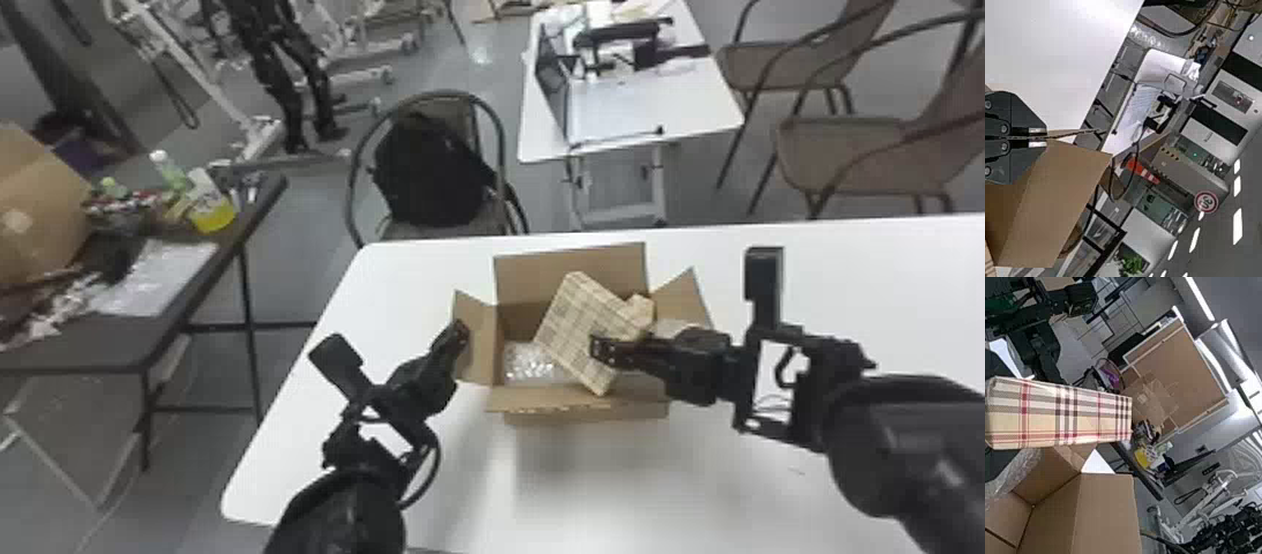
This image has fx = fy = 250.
### How much distance separates the camera from the round sign @ (1205, 202)? Tell me briefly.
The depth is 4.78 metres.

### Tell me the distance from the viewpoint to the spot at (1108, 21). Tell me briefly.
Around 0.43 metres.

### Check which of the spot at (1180, 210) and the spot at (1198, 255) is farther from the camera. Tell me briefly.
Probably the spot at (1180, 210).

### How far does the spot at (1241, 41) lie from the point of view of this shot? Tell me briefly.
About 9.06 metres.

### Of the spot at (1213, 203) and the spot at (1153, 232), which lies nearer to the camera? Tell me briefly.
The closer one is the spot at (1213, 203).

### what depth is the spot at (1068, 113) at
Tell me briefly.
Maybe 0.50 metres.

